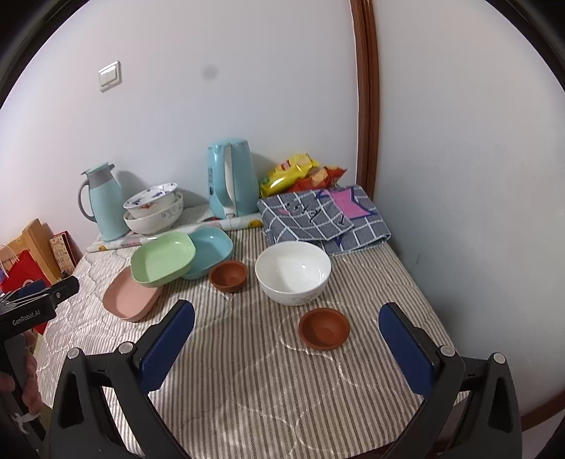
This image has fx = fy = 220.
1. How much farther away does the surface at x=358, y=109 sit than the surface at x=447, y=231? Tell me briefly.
The surface at x=358, y=109 sits 206 mm further back.
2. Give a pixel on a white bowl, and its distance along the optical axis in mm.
x=293, y=272, 386 mm
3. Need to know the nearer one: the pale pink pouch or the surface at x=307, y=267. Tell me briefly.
I don't see any pale pink pouch in this image.
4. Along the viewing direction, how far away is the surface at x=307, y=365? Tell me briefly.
I'd say 265 mm.
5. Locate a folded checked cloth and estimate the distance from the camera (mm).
x=323, y=219, 487 mm
